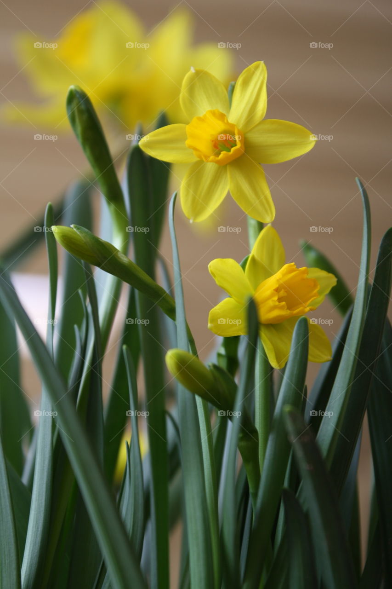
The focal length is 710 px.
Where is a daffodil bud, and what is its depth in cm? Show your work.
Pixel: (93, 143)
Edge pixels: (71, 86), (122, 212)
Span in pixels = √((122 - 71)² + (212 - 86)²) = 136 px
Actual span ≈ 5.1 cm
Distance = focal length × actual span / span in pixels = 710 × 5.1 / 136 = 26.6 cm
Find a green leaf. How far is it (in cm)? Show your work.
Pixel: (349, 349)
Edge pixels: (328, 465), (359, 180)
Span in pixels = √((359 - 328)² + (465 - 180)²) = 287 px
Actual span ≈ 9.4 cm
Distance = focal length × actual span / span in pixels = 710 × 9.4 / 287 = 23.3 cm
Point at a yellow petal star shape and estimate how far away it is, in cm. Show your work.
Pixel: (227, 144)
Edge pixels: (202, 220), (248, 66)
Span in pixels = √((248 - 202)² + (220 - 66)²) = 161 px
Actual span ≈ 5.6 cm
Distance = focal length × actual span / span in pixels = 710 × 5.6 / 161 = 24.7 cm
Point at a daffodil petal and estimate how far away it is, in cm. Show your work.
Pixel: (249, 97)
Edge pixels: (242, 130), (258, 61)
Span in pixels = √((258 - 242)² + (130 - 61)²) = 71 px
Actual span ≈ 2.5 cm
Distance = focal length × actual span / span in pixels = 710 × 2.5 / 71 = 25.0 cm
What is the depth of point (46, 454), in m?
0.236
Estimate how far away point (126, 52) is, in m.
0.283
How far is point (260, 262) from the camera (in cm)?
24.4
